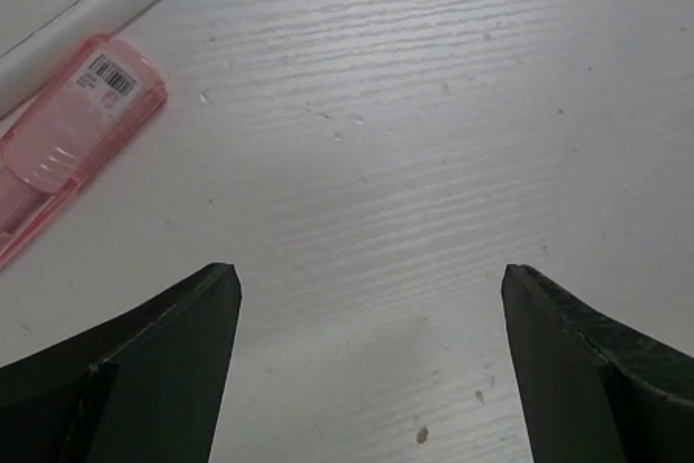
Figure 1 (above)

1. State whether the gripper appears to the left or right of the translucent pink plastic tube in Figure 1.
right
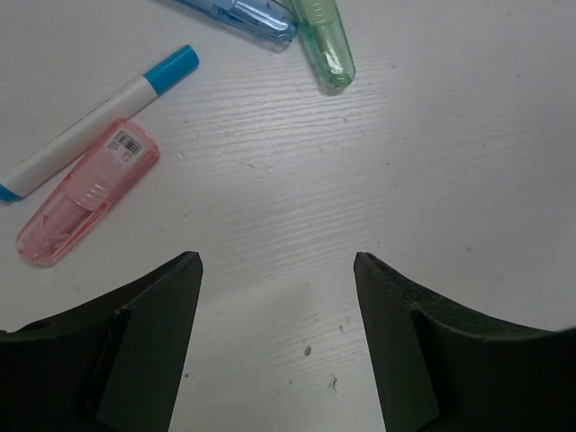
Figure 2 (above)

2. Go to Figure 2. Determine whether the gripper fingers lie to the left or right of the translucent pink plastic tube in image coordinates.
right
